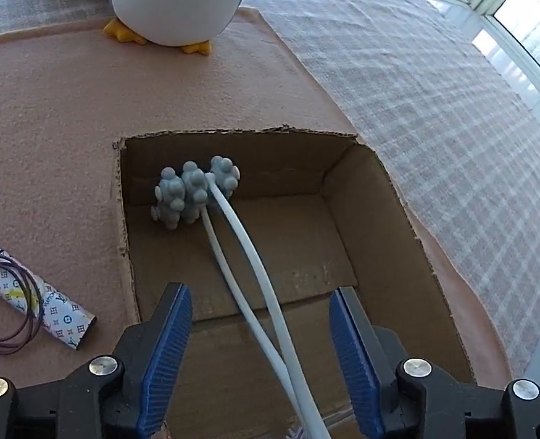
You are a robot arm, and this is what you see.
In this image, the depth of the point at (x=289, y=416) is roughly 204 mm.
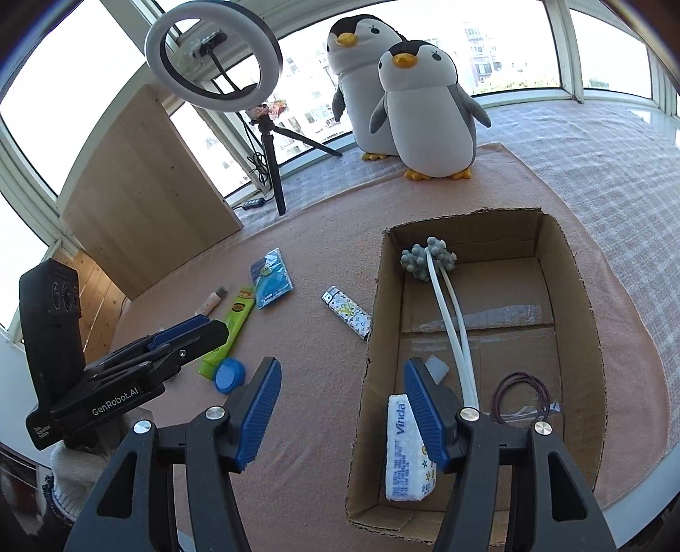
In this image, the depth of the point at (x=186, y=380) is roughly 355 mm.
